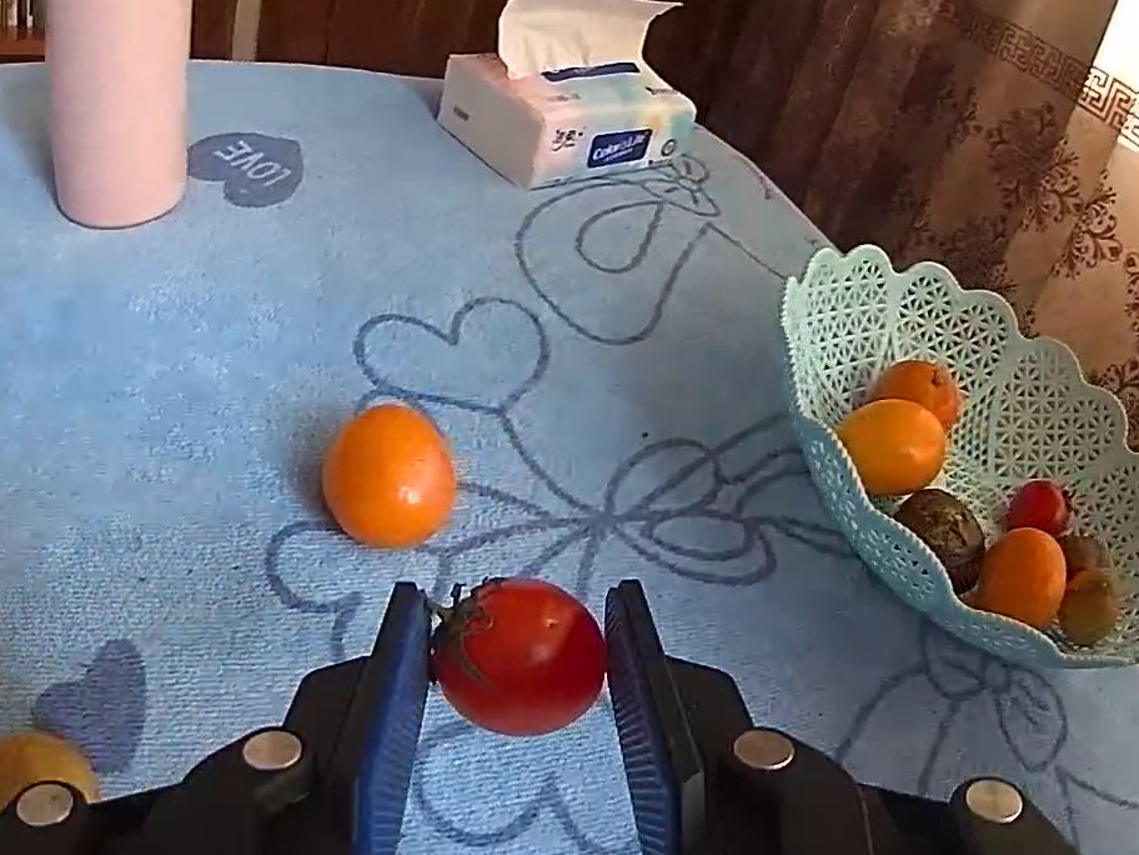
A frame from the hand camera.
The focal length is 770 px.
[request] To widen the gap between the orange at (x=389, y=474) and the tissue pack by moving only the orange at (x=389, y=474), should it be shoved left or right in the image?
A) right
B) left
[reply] B
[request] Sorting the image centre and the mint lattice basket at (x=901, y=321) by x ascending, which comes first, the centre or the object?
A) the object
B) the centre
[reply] B
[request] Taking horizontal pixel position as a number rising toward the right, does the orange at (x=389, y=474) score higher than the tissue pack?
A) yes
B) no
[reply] B
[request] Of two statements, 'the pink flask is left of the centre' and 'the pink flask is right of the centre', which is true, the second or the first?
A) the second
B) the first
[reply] B
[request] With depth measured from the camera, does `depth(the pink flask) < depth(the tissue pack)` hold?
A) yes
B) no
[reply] A
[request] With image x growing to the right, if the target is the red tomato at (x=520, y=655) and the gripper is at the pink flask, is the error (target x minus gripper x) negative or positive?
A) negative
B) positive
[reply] B
